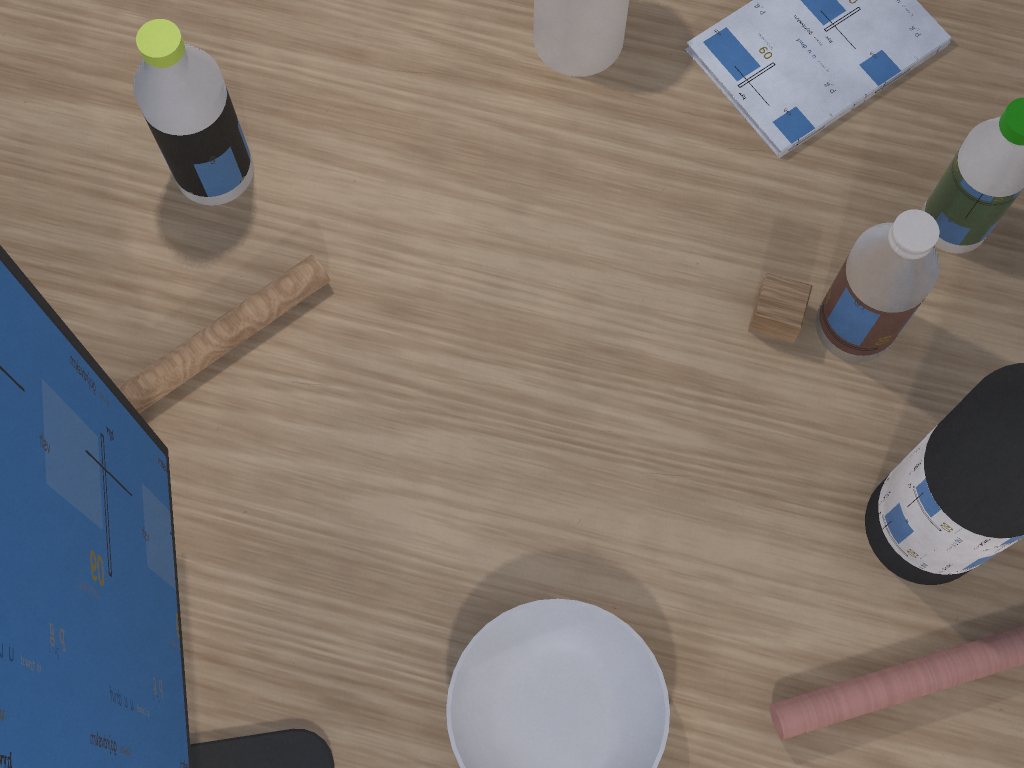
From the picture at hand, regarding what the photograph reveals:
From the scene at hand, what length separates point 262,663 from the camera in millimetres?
998

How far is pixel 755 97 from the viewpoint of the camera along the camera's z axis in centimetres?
113.3

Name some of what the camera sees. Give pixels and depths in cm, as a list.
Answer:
- cube (780, 308): 104.7 cm

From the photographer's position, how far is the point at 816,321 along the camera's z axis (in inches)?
42.49

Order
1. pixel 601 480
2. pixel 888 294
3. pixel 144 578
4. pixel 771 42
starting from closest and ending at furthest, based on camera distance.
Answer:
1. pixel 144 578
2. pixel 888 294
3. pixel 601 480
4. pixel 771 42

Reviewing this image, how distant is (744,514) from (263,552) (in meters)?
0.35

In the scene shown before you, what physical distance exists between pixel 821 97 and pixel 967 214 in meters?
0.17

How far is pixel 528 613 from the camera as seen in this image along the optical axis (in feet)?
3.22

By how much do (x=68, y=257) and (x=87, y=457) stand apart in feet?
1.31

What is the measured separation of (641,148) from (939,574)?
0.41m

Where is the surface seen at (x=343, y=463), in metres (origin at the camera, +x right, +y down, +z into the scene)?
(-0.125, 0.059, 1.045)

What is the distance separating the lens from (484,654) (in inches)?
38.58

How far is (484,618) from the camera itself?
100.8 centimetres

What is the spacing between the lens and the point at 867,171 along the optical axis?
112.4 cm

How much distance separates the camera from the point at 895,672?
0.97 meters

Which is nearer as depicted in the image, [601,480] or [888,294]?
[888,294]

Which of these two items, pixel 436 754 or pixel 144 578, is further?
pixel 436 754

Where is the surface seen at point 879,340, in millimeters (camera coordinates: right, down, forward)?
(269, -32, 1028)
